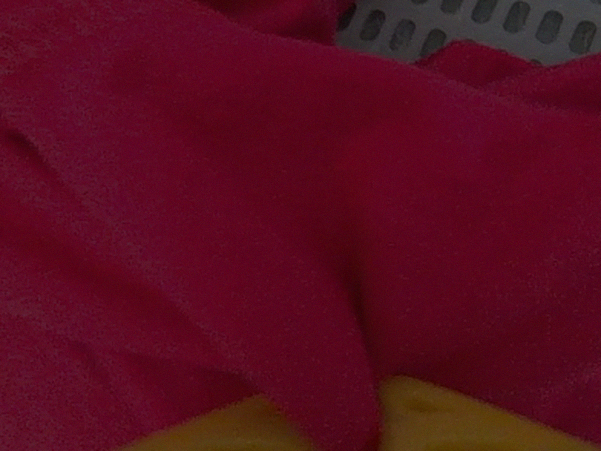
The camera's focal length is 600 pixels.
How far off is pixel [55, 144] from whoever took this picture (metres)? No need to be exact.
0.08 meters.
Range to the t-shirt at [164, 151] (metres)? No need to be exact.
0.08 meters.
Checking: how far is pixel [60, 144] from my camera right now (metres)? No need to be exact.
0.08 meters.
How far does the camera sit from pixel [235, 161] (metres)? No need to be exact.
0.09 meters.
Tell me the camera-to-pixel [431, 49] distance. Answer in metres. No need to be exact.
0.16 meters.
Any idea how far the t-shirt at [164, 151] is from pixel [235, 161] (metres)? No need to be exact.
0.01 meters.
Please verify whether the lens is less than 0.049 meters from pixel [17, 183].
No.
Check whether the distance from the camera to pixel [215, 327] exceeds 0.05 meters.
Yes.
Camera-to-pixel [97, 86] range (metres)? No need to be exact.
0.08 meters.
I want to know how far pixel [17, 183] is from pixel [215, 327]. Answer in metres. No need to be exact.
0.04 meters.
